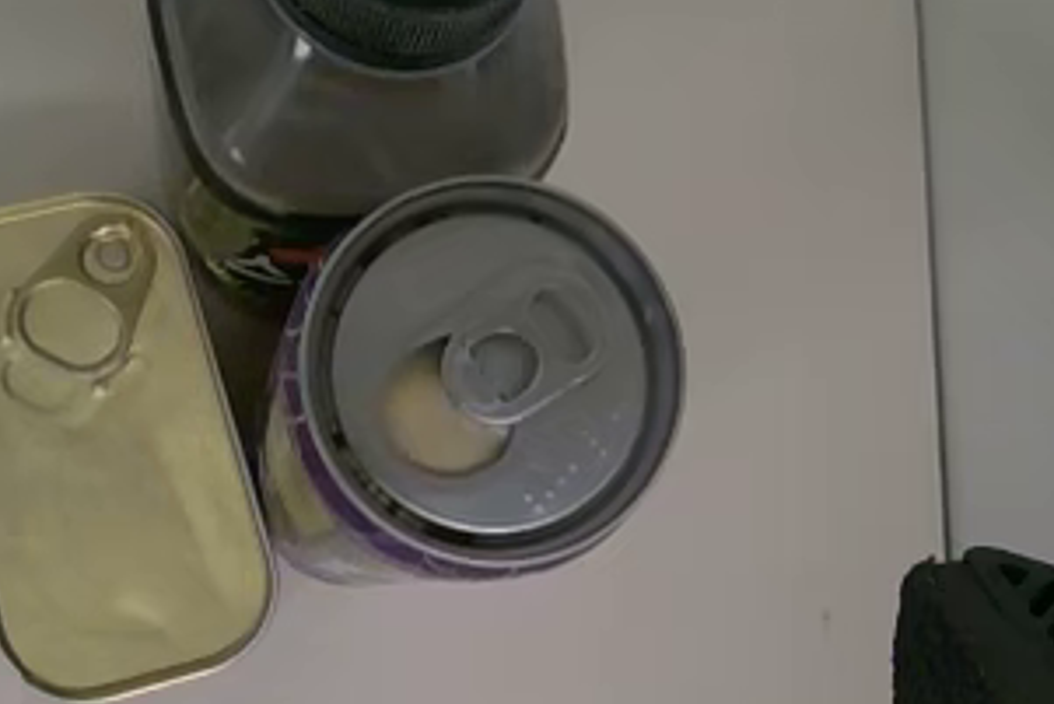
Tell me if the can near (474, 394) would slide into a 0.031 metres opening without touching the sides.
no
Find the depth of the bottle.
0.187 metres
